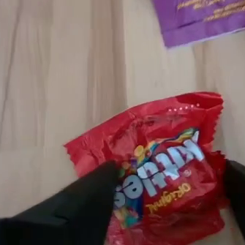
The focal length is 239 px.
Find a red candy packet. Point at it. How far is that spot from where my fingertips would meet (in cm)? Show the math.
Where the fingertips would meet: pixel (172, 167), depth ≈ 10.9 cm
Red candy packet: pixel (163, 152), depth ≈ 9.4 cm
Forward = object depth − fingertip depth = 9.4 − 10.9 = -1.5 cm
Right of the fingertips ≈ -0.5 cm
Down from the fingertips ≈ -0.9 cm
Total distance = √(forward² + right² + down²) = √((-1.5)² + (-0.5)² + (-0.9)²) = 1.8 cm
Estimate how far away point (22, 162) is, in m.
0.104
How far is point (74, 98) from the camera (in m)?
0.110
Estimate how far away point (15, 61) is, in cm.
11.8
